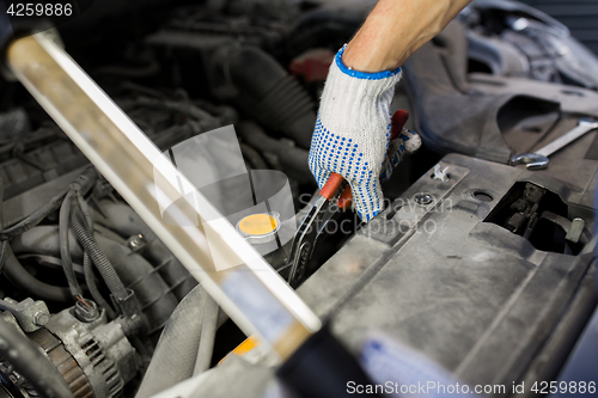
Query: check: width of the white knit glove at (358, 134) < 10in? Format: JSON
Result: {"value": true}
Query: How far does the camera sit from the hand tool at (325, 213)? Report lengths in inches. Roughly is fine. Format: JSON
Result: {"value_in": 20}
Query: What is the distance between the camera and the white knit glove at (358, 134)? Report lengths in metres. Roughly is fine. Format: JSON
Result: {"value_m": 0.50}
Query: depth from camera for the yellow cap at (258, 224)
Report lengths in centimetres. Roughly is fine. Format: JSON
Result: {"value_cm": 50}
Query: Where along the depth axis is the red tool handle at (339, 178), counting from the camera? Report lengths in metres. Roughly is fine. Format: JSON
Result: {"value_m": 0.52}
